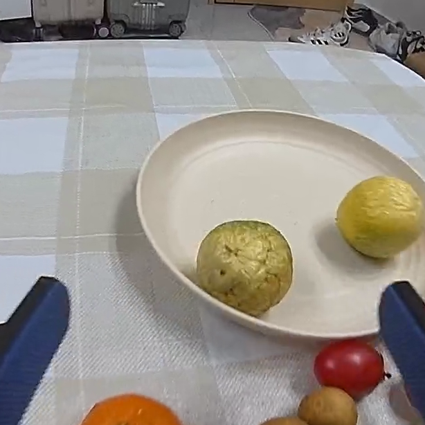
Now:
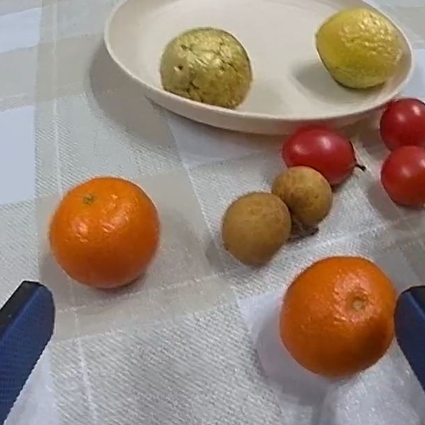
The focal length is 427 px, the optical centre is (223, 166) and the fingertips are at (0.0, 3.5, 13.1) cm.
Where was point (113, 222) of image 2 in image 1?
out of view
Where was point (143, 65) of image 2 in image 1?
[174, 231]
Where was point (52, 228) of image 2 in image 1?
out of view
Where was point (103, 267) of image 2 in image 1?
out of view
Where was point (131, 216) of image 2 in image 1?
out of view
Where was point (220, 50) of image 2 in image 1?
[266, 258]
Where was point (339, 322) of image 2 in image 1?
out of view
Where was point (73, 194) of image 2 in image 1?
[101, 412]
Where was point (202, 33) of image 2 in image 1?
[249, 233]
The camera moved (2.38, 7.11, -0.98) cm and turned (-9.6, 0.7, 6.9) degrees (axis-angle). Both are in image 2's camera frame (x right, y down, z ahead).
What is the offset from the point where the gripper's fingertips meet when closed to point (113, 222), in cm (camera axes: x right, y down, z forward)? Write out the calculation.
Same point in image 1: out of view, so can't triangulate
Depth by eye ≈ 16.8 cm
Right of the camera ≈ -4.5 cm
Down from the camera ≈ 2.3 cm
Offset = (right, down, depth) − fingertips = (-4.5, 2.3, 16.8) − (0.0, 3.5, 13.1) = (-4.5, -1.2, 3.7) cm
Between the fingers? no
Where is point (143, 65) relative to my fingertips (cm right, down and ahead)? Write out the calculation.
Same point in image 1: (174, 231)
Lens distortion: small
Without the rotation = (174, 231) rotated by (9.6, -0.7, -6.9) degrees = (173, 165)
Shift in y = 165 − 65 = 100 px
Pixels from centre = 165 − 166 = -1 px
Depth = (focal length × move down − pixels from centre × move ahead) / shift = (427 × 7.11 − (-1) × (-0.98)) / 100 = (3035.97 − 0.98) / 100 = 3034.99 / 100 = 30.3 cm
Right of the camera ≈ -5.9 cm
Down from the camera ≈ -7.5 cm
Offset = (right, down, depth) − fingertips = (-5.9, -7.5, 30.3) − (0.0, 3.5, 13.1) = (-5.9, -11.0, 17.2) cm
Between the fingers? no
